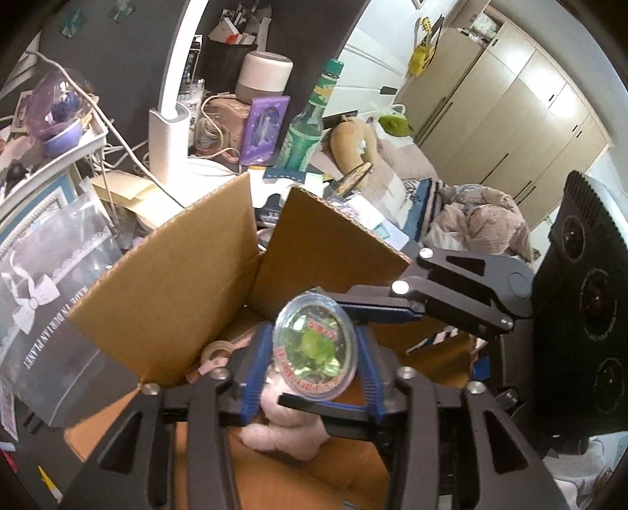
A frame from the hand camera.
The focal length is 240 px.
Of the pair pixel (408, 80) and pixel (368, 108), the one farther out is pixel (408, 80).
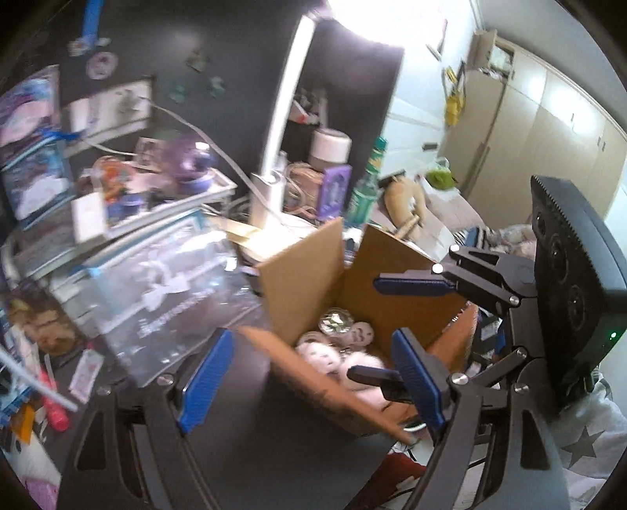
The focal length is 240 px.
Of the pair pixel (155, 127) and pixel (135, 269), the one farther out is pixel (155, 127).
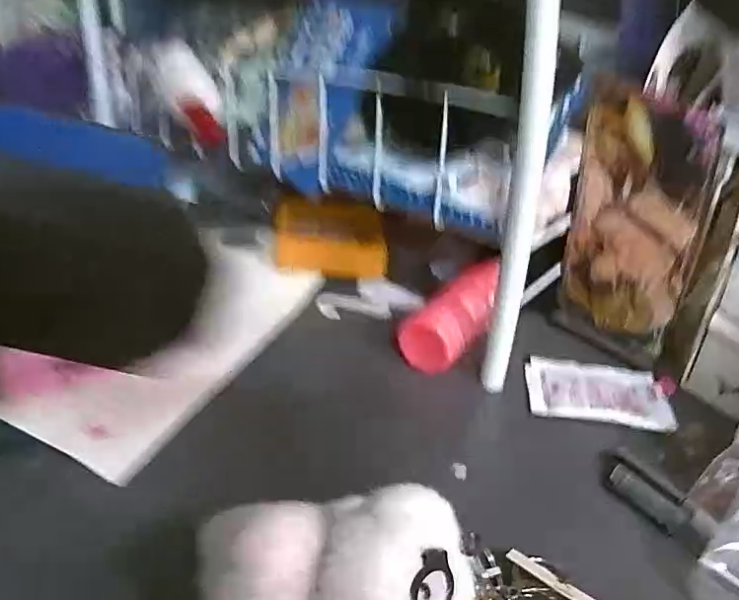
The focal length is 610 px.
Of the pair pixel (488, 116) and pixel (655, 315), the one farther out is pixel (655, 315).
